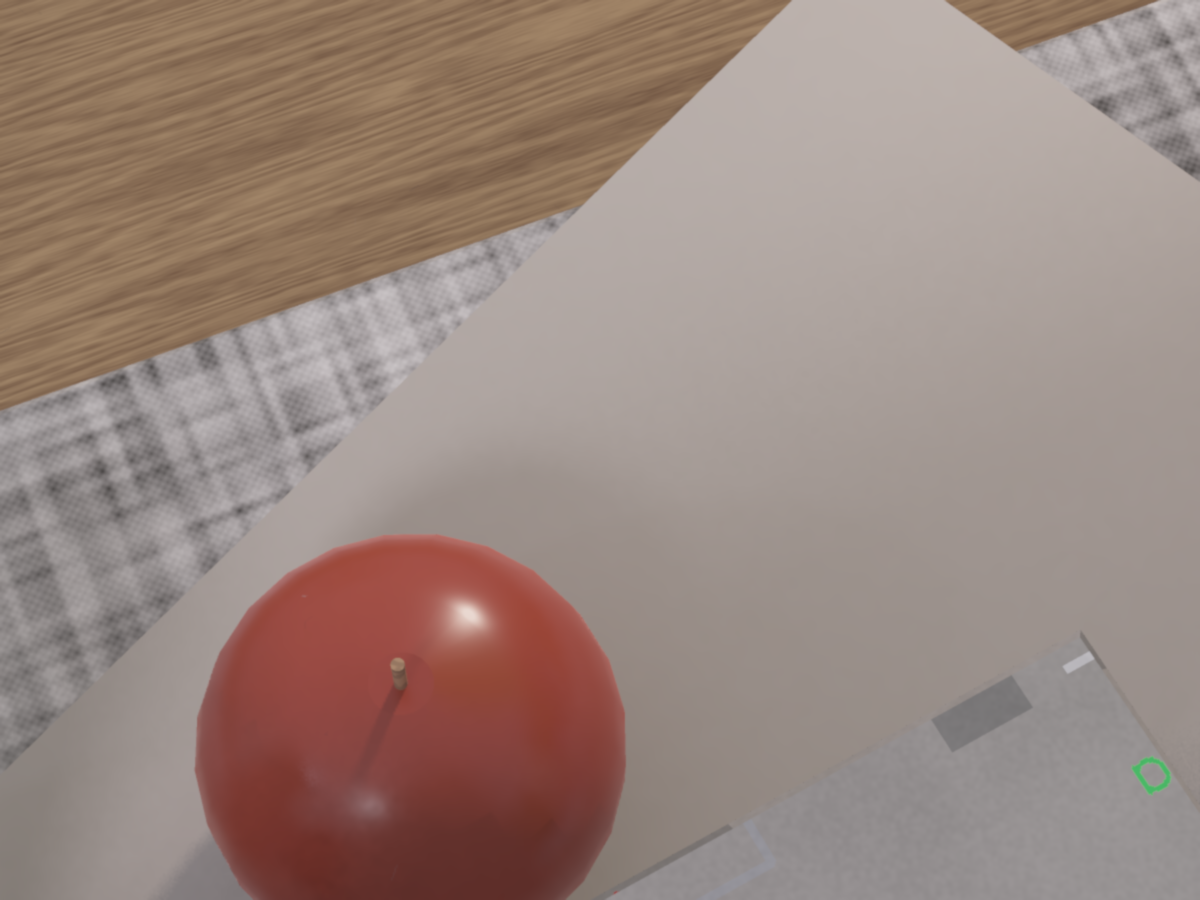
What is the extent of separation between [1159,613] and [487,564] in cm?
15.9

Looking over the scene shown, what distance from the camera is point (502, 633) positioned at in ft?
1.54

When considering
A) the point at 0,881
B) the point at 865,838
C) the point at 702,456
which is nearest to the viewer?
the point at 865,838

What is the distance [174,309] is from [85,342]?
0.167ft

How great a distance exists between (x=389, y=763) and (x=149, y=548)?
0.396ft

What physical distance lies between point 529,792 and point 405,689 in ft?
0.10

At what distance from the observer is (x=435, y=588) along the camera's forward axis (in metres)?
0.47

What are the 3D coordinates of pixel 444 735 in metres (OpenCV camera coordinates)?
(-0.028, 0.052, 0.458)

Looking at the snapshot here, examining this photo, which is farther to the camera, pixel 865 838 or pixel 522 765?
pixel 522 765

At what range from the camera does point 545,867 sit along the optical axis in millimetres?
469

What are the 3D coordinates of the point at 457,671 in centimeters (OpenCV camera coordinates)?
(-2.6, 4.0, 46.2)

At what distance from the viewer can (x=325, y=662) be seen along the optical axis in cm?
46.4

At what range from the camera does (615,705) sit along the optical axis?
0.49 metres

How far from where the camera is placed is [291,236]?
1400 millimetres

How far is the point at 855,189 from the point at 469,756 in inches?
7.79

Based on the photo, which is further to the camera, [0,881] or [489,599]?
[0,881]

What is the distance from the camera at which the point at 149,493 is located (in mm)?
560

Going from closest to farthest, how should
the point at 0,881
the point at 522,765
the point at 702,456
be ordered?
the point at 522,765 → the point at 0,881 → the point at 702,456

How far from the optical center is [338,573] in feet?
1.57

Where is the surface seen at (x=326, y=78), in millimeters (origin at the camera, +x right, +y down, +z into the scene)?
(-156, -212, 1443)

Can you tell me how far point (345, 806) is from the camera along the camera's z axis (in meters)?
0.46

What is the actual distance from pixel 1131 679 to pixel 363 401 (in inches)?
7.08

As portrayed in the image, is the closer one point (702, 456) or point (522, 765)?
point (522, 765)
